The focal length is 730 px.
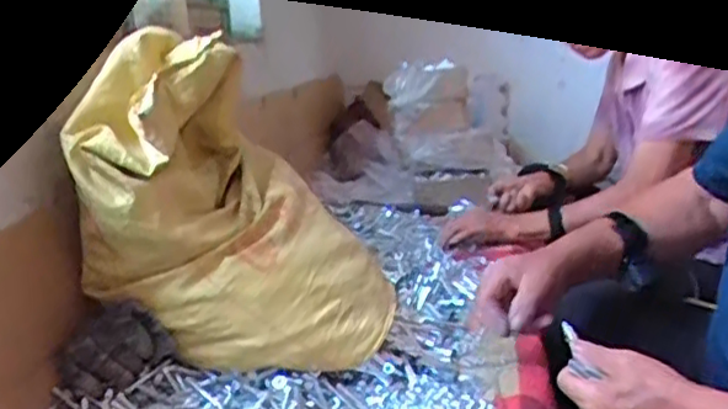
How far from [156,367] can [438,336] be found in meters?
0.414

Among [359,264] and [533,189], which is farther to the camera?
[533,189]

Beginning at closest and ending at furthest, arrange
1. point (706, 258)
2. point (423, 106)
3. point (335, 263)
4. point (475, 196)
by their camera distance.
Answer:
1. point (335, 263)
2. point (706, 258)
3. point (475, 196)
4. point (423, 106)

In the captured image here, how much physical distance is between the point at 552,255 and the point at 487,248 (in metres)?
0.476

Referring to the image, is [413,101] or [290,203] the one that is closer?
[290,203]

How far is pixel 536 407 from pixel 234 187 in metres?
0.454

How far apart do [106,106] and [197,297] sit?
0.229 m

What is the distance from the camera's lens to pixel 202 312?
78.4 cm

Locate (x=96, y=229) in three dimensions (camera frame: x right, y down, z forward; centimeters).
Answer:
(-27.7, 2.6, 75.9)

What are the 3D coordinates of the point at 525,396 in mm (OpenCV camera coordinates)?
(186, 219, 841)

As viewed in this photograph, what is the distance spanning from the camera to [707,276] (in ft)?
4.514

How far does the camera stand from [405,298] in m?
1.143

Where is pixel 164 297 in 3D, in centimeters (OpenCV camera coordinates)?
(-21.7, 10.1, 79.5)

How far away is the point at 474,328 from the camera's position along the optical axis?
3.592 ft

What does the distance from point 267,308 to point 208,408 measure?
0.122 metres

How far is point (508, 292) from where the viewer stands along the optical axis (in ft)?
3.012

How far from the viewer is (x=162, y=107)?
78.8cm

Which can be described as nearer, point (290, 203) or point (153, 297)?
point (153, 297)

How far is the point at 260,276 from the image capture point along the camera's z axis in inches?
31.82

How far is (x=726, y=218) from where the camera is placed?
1.137m

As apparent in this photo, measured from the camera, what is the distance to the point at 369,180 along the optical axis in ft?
7.906

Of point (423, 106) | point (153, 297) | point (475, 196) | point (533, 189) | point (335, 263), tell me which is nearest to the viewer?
point (153, 297)

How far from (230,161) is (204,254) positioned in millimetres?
206
